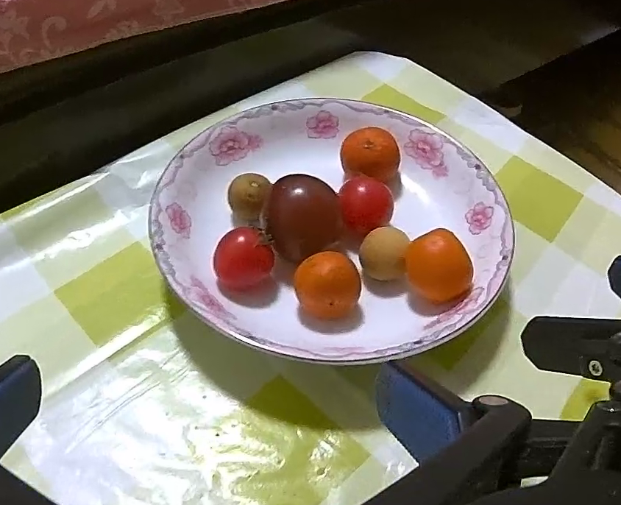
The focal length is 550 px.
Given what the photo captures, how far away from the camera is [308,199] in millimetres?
257

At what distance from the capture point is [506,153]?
351mm

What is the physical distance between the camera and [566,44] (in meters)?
0.681

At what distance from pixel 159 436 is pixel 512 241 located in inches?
7.23

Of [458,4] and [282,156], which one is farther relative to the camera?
[458,4]

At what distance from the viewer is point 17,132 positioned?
0.924 feet

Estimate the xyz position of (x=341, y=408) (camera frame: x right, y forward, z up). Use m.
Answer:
(0.015, 0.231, -0.067)

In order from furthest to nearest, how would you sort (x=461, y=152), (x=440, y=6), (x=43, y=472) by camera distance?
1. (x=440, y=6)
2. (x=461, y=152)
3. (x=43, y=472)

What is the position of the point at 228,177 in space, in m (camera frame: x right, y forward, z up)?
(-0.046, 0.305, 0.042)

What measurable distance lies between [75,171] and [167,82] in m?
0.083

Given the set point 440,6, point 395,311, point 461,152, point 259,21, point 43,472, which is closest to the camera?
point 43,472

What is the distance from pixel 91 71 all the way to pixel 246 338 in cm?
20.2

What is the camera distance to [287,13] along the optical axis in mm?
372

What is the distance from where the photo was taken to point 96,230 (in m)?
0.287

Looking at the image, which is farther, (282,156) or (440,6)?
(440,6)

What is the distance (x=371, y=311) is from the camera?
258mm

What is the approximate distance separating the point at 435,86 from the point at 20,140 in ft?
0.980

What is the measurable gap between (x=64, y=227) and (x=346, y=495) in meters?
0.206

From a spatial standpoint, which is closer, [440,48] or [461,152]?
[461,152]

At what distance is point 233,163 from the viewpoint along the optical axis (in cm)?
31.0

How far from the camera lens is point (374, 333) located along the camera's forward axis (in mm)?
247

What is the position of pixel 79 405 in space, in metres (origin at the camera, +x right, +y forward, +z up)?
(-0.100, 0.220, -0.069)

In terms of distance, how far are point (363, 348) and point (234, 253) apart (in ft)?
0.237
